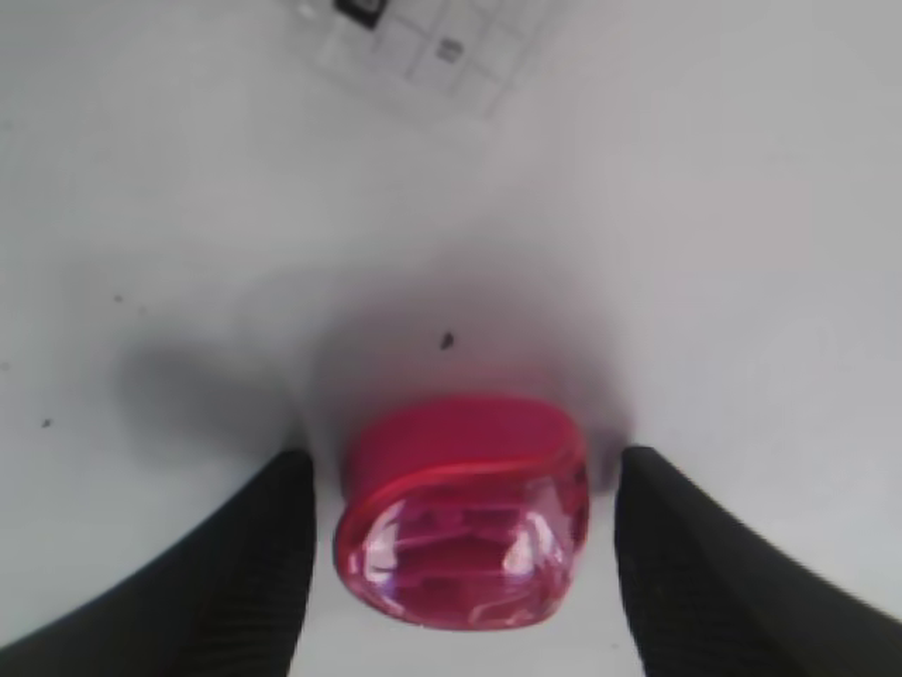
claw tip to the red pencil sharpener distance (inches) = 0.6
